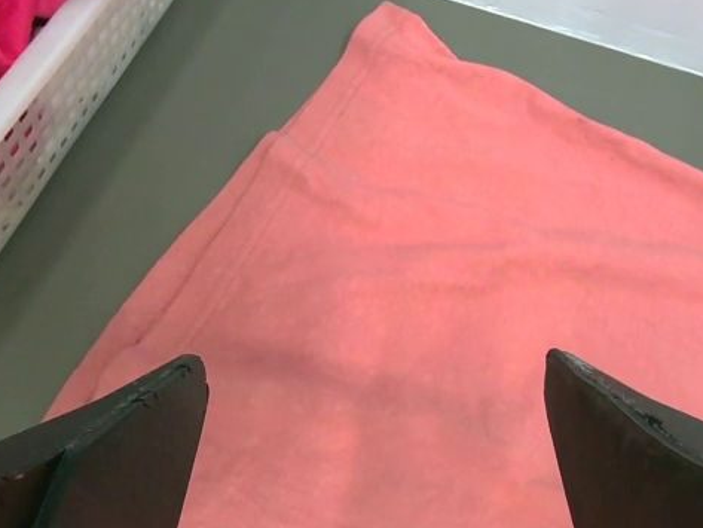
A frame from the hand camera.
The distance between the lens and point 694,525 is 75 mm.
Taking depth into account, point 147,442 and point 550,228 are 283 mm apart.
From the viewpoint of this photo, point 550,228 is 340 mm away.
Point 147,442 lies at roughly 111 mm from the camera.
